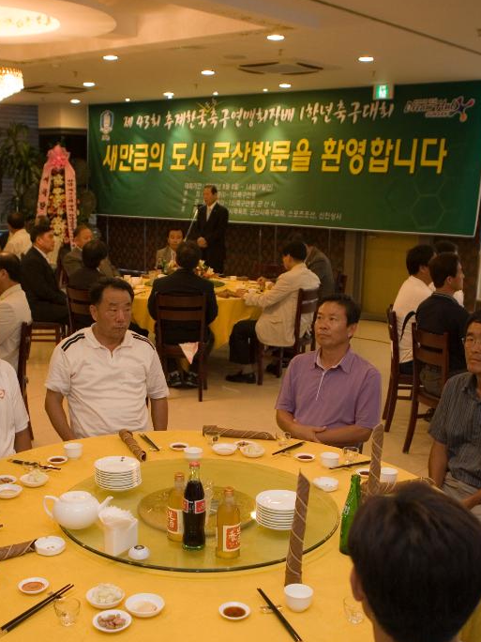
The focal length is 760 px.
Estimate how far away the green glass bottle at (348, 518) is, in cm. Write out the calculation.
Opposite edges: (360, 474), (339, 551)
Physical span ≈ 25.2 cm
Apparent span = sqrt((360 - 339)^2 + (551 - 474)^2) = 80 px
Distance = focal length * physical span / apparent span = 760 * 25.2 / 80 = 239.4 cm
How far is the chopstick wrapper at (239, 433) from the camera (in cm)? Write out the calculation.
Opposite edges: (202, 429), (276, 439)
Physical span ≈ 31.8 cm
Apparent span = sqrt((276 - 202)^2 + (439 - 429)^2) = 75 px
Distance = focal length * physical span / apparent span = 760 * 31.8 / 75 = 322.2 cm
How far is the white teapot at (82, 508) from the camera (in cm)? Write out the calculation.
Opposite edges: (44, 498), (112, 498)
Physical span ≈ 20.3 cm
Apparent span = 112 - 44 = 68 px
Distance = focal length * physical span / apparent span = 760 * 20.3 / 68 = 226.9 cm
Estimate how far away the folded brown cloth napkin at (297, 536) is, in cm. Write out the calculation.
Opposite edges: (302, 472), (292, 584)
Physical span ≈ 29.1 cm
Apparent span = sqrt((302 - 292)^2 + (584 - 472)^2) = 112 px
Distance = focal length * physical span / apparent span = 760 * 29.1 / 112 = 197.5 cm
